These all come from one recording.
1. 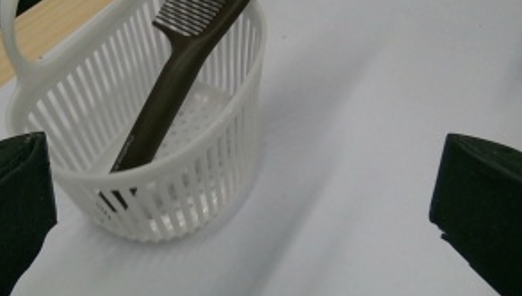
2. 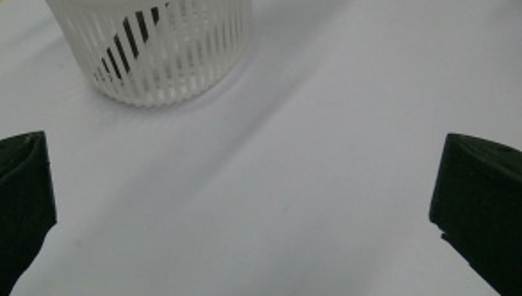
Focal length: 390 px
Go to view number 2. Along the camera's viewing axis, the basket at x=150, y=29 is 19.4 centimetres out.
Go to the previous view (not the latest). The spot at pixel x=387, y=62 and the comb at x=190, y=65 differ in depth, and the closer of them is the comb at x=190, y=65.
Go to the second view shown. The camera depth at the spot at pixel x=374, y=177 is 22.5 centimetres.
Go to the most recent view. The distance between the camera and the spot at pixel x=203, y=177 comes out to 21.9 centimetres.
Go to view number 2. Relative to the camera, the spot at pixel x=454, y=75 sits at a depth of 27.4 centimetres.
